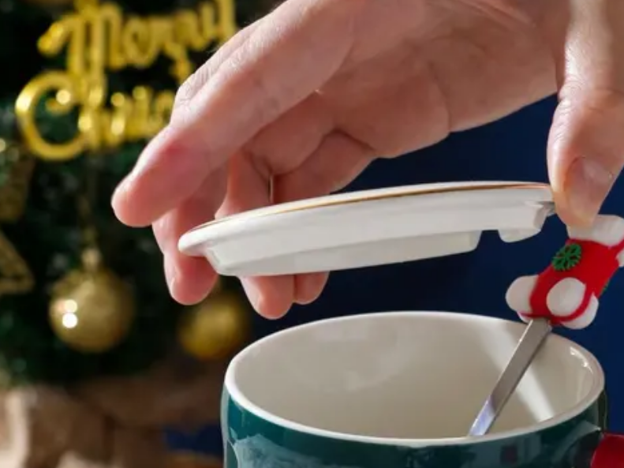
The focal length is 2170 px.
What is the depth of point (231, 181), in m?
0.628
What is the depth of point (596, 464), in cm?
48.4
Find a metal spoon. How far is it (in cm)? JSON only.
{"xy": [561, 300], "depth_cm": 50.6}
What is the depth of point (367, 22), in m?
0.601
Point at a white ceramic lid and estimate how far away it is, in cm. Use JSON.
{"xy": [369, 228], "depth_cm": 43.9}
